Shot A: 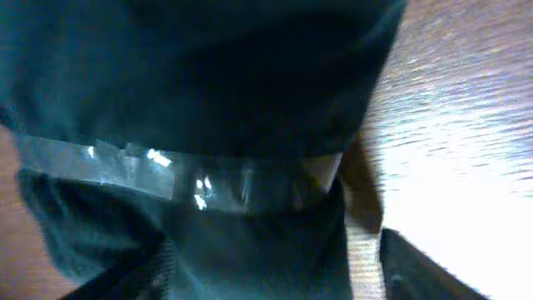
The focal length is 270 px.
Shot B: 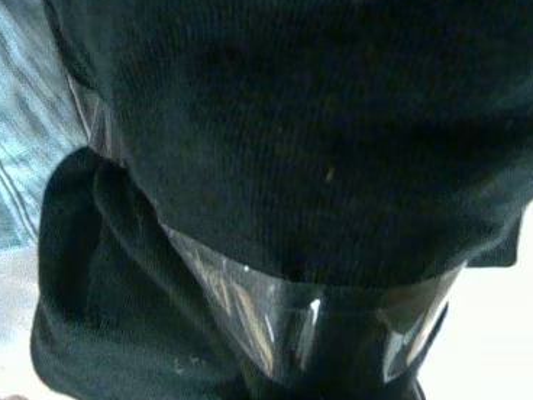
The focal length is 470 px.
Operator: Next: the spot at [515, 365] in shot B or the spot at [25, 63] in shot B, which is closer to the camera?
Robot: spot at [25, 63] in shot B
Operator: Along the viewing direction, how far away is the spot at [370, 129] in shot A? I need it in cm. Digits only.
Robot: 8.7
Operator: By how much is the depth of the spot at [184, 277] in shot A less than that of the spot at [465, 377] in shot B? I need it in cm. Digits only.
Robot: 25.1
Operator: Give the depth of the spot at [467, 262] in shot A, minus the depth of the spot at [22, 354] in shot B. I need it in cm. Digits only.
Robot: -30.3
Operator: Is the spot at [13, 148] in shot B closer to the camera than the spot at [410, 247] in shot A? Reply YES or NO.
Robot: NO
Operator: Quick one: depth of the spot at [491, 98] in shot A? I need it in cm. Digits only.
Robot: 7.7
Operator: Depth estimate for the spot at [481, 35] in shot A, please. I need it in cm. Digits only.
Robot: 7.1
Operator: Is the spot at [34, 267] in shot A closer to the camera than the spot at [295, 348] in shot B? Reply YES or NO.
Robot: NO
